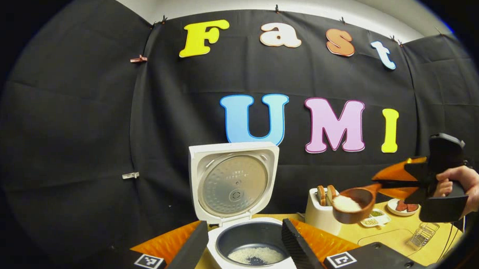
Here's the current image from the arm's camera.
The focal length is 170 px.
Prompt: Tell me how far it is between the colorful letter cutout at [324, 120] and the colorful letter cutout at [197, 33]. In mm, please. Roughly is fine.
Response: 905 millimeters.

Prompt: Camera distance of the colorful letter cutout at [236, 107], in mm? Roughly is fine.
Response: 778 millimeters.

